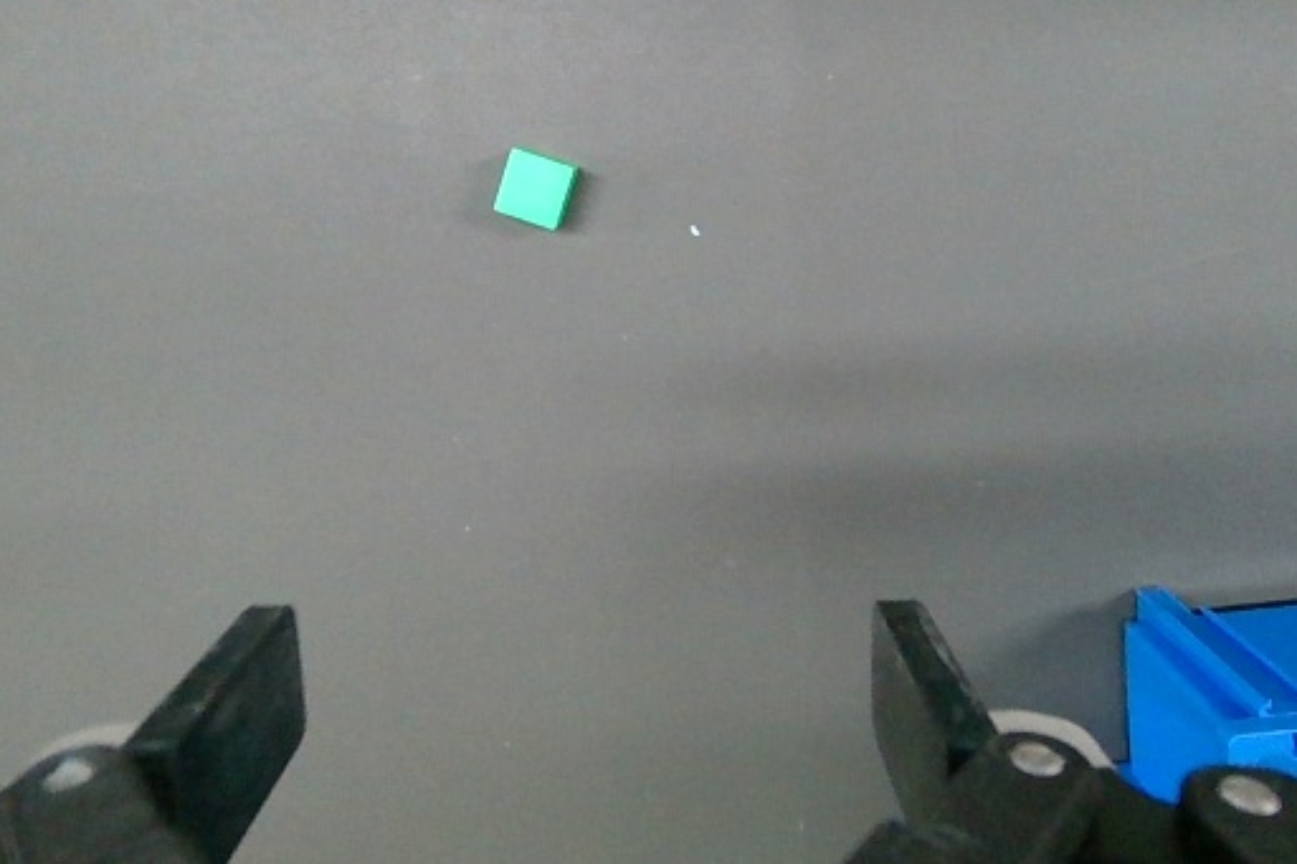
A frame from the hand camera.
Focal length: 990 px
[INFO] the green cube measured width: 3.8 centimeters
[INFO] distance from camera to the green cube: 53.4 centimeters
